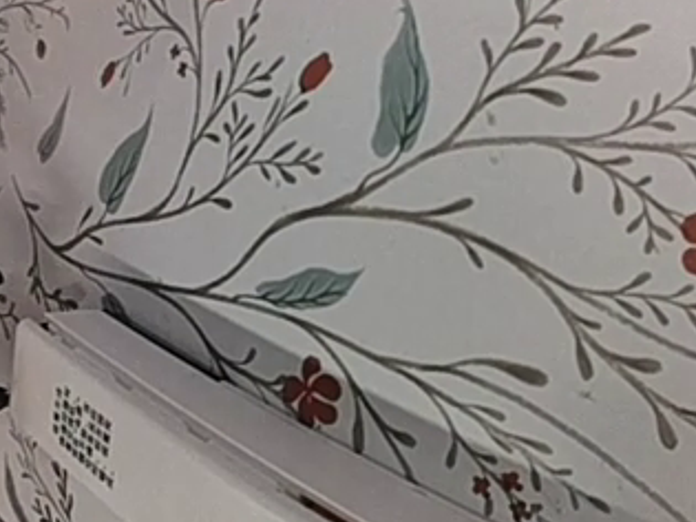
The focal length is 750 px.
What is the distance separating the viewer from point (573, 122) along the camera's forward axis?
119 mm

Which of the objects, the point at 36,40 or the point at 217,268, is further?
the point at 36,40

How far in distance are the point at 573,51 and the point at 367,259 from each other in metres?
0.055

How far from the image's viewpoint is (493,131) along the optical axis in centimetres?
12.8

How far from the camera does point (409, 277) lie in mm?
139

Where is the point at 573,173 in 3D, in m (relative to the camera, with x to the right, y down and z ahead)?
(0.036, -0.014, 0.118)

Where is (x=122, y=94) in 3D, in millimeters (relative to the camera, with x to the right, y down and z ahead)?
(-64, -46, 202)

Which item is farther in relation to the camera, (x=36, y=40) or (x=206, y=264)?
(x=36, y=40)

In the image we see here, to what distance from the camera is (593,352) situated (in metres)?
0.116

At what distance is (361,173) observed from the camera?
147 millimetres

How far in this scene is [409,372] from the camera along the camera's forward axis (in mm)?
139

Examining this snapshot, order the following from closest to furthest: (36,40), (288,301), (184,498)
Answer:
(184,498) → (288,301) → (36,40)

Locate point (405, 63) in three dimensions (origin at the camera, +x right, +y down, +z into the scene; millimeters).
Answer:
(10, -38, 140)

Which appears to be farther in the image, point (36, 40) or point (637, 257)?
point (36, 40)

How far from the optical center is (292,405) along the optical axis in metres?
0.159

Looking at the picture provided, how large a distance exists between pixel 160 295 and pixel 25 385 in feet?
0.139

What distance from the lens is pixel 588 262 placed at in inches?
4.60

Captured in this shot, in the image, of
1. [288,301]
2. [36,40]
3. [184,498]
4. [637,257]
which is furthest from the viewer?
[36,40]

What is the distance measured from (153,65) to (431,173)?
95 millimetres

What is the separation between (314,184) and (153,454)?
6.3cm

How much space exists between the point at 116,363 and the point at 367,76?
0.273ft

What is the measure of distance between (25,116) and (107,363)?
12.0 cm

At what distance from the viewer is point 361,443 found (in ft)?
0.482
